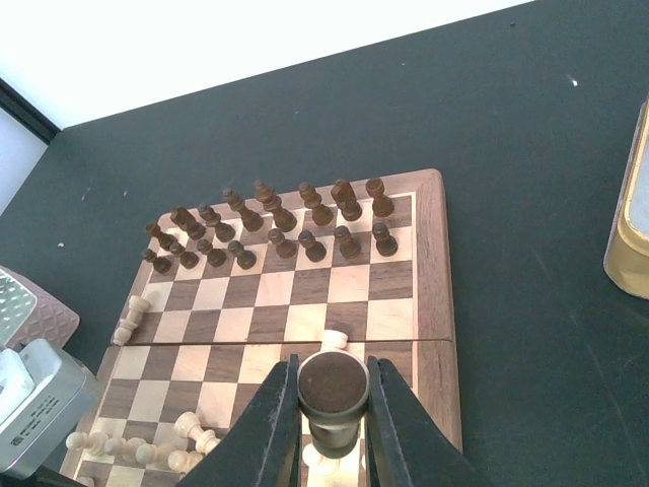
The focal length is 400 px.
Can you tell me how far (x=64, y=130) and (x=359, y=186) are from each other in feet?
2.149

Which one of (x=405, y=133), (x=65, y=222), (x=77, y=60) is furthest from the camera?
(x=77, y=60)

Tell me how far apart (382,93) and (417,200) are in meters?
0.181

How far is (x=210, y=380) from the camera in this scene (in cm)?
28.8

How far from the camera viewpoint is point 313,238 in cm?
29.7

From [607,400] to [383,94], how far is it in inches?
13.41

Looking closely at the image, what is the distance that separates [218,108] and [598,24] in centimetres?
44.3

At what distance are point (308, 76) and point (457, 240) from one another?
0.319 metres

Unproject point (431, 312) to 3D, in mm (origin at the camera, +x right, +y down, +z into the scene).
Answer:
(71, 44, 255)

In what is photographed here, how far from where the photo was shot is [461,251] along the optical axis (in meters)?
0.297

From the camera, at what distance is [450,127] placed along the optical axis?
0.369m

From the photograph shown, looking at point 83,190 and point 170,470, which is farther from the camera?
point 83,190

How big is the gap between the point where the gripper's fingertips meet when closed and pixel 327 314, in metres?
0.187

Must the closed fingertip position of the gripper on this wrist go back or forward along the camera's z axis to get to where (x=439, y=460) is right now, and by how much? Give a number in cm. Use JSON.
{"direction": "back", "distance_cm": 4.2}

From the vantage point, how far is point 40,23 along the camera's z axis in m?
0.586

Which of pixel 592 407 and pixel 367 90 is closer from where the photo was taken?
pixel 592 407

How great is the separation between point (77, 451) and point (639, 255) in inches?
15.64

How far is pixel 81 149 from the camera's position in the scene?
2.123 feet

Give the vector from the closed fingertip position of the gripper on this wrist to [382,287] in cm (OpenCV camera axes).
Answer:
(4.1, -0.3, 18.1)

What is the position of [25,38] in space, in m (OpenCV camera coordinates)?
(-0.460, -0.322, 0.613)

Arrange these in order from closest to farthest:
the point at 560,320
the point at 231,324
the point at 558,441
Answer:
the point at 558,441 → the point at 560,320 → the point at 231,324

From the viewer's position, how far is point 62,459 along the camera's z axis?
330 millimetres

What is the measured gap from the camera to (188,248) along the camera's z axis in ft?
1.236

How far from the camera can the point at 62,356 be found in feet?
0.537

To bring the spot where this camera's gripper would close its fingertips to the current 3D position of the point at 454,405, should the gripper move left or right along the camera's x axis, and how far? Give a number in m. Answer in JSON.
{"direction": "right", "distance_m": 0.073}

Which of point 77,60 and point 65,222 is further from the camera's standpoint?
point 77,60

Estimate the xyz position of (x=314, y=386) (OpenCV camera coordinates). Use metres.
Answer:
(-0.001, 0.029, 0.082)
